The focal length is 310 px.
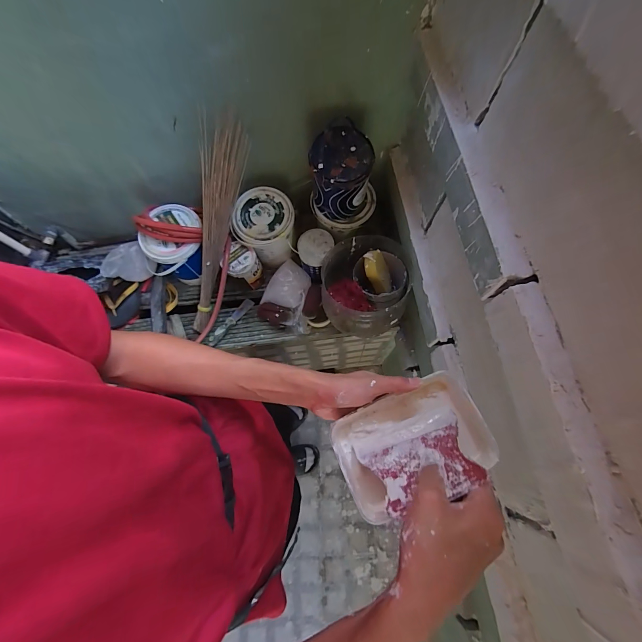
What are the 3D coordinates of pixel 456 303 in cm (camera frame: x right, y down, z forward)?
(28.7, -3.6, 65.3)

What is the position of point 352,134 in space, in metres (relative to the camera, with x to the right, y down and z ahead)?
(0.073, -0.427, 0.707)

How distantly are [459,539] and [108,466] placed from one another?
0.259m

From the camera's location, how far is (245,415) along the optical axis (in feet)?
1.417

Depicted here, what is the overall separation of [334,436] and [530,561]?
441mm

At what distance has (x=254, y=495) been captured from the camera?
0.379 metres

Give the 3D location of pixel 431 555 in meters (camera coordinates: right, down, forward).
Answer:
(0.082, 0.174, 0.229)

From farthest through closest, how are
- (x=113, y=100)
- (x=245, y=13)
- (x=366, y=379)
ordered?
1. (x=113, y=100)
2. (x=245, y=13)
3. (x=366, y=379)

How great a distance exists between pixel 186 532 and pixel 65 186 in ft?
3.224

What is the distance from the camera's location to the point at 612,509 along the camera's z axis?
12.68 inches

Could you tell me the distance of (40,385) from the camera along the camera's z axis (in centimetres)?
18.2

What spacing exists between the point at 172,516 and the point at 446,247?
0.669 m

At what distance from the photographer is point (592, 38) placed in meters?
0.267

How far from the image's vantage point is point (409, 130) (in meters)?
0.802

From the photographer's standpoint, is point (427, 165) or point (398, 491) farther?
point (427, 165)

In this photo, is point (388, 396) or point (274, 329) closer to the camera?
point (388, 396)

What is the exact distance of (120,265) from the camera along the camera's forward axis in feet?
2.762

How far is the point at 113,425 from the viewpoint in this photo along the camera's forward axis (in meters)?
0.223

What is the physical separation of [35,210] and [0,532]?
1.103m

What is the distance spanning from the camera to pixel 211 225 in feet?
2.620

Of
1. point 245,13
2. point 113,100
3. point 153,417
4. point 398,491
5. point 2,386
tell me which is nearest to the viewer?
point 2,386

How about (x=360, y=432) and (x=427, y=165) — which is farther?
(x=427, y=165)

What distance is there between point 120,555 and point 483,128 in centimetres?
67.5
